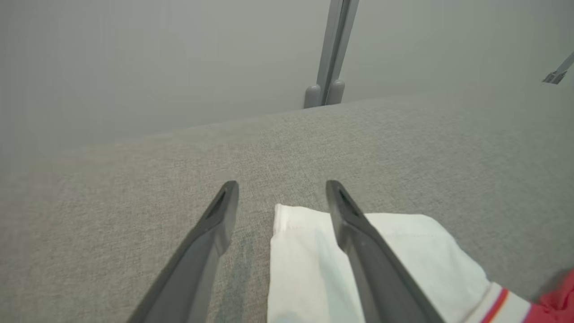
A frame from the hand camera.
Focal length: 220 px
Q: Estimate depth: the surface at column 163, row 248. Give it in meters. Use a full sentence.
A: The surface at column 163, row 248 lies at roughly 0.140m from the camera.
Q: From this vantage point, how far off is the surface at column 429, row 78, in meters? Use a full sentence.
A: From the viewpoint of this photo, the surface at column 429, row 78 is 0.672m away.
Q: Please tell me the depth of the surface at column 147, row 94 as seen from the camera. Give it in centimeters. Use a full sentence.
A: Along the camera's viewing axis, the surface at column 147, row 94 is 43.8cm out.
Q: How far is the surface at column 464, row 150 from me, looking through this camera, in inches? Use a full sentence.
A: From where the picture was taken, the surface at column 464, row 150 is about 8.7in away.
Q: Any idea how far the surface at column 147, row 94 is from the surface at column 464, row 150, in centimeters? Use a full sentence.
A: The estimated distance from the surface at column 464, row 150 to the surface at column 147, row 94 is 53.3cm.
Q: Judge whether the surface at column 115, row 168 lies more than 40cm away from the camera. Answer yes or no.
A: No
